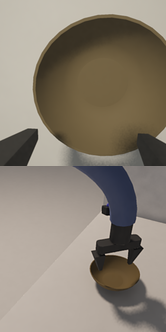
[request] What's the depth of the surface at x=16, y=118 in this frame? Give it in mm. Leave out the unit.
[reply] 233
[request] More than 100 mm between the camera and the bowl near x=106, y=84?
[reply] yes
[request] I wonder if the surface at x=85, y=28 is further away from the camera than the surface at x=44, y=150.
[reply] no
[request] The surface at x=16, y=118 is how far from the bowl near x=106, y=84? Give it in mm. Leave out the unit.
[reply] 137
